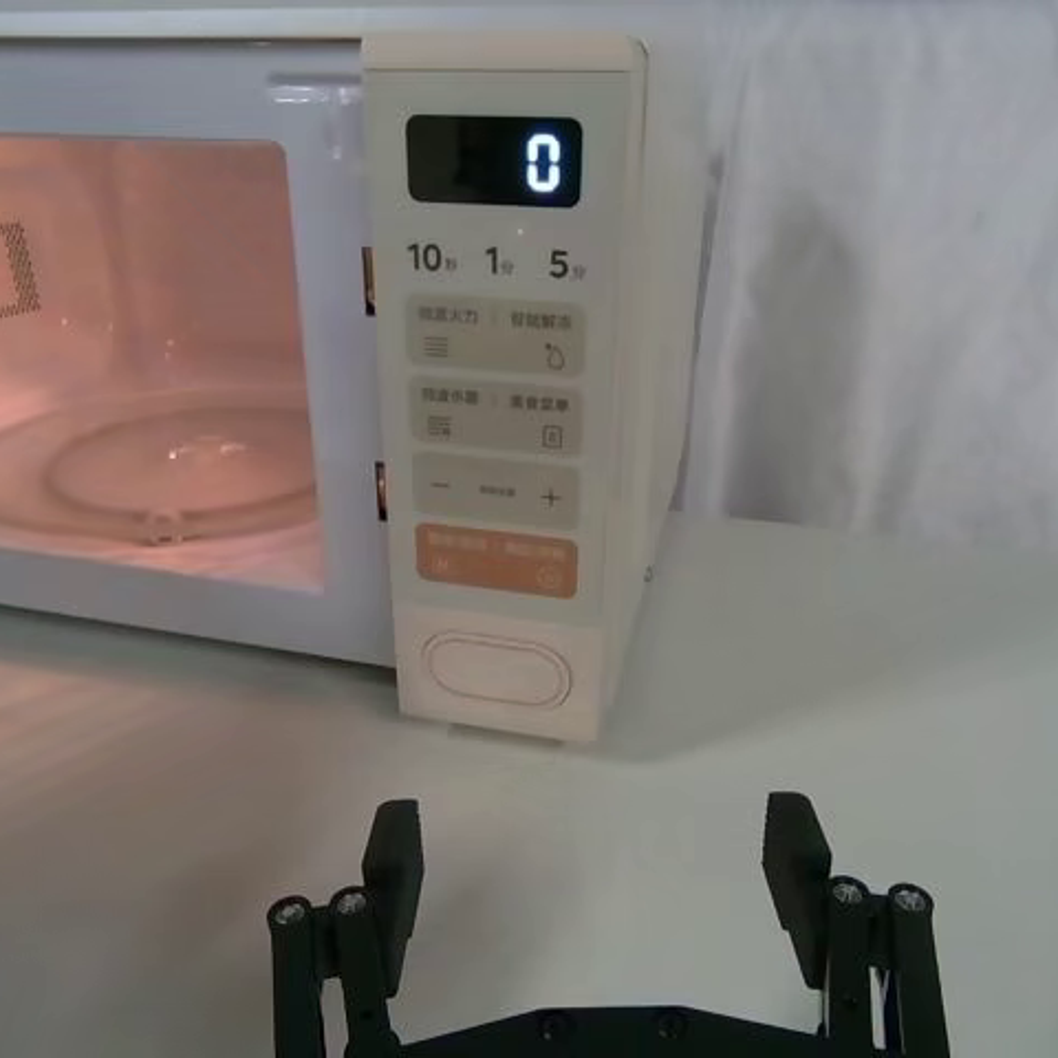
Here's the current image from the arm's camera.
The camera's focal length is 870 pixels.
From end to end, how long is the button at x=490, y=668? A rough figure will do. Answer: 6 centimeters.
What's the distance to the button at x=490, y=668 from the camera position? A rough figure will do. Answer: 33 centimeters.
